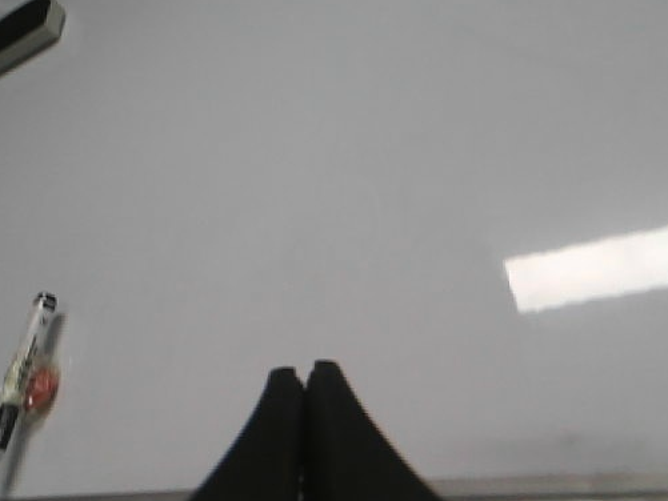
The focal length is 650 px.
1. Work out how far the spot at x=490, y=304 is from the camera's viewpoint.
The camera is 315 mm from the spot at x=490, y=304.
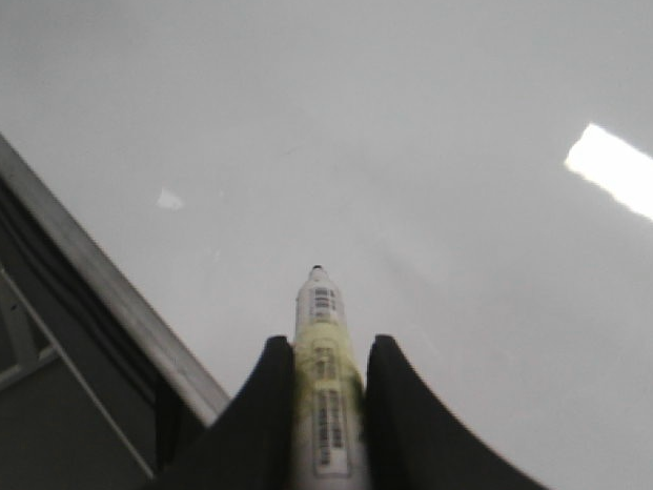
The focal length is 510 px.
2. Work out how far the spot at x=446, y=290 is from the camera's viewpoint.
The camera is 273 mm from the spot at x=446, y=290.
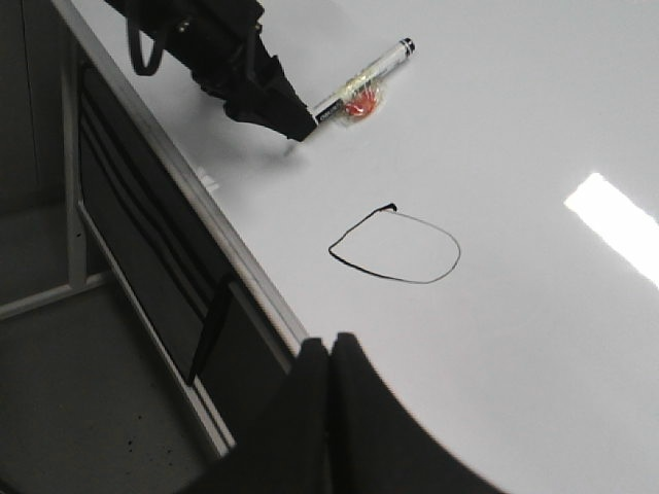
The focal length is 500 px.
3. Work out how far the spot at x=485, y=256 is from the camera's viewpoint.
The camera is 399 mm from the spot at x=485, y=256.
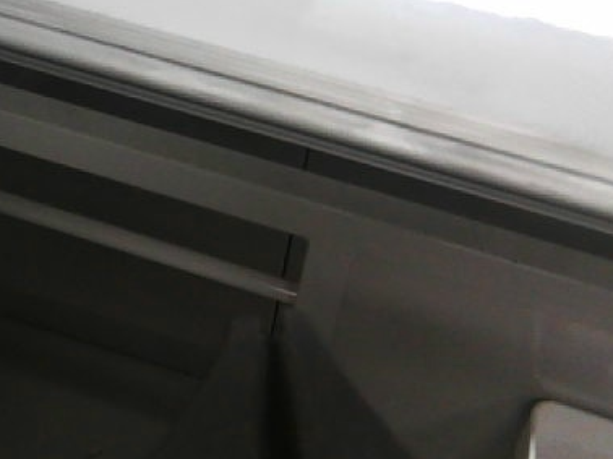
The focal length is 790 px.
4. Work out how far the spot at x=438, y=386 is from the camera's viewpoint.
The camera is 378 mm from the spot at x=438, y=386.
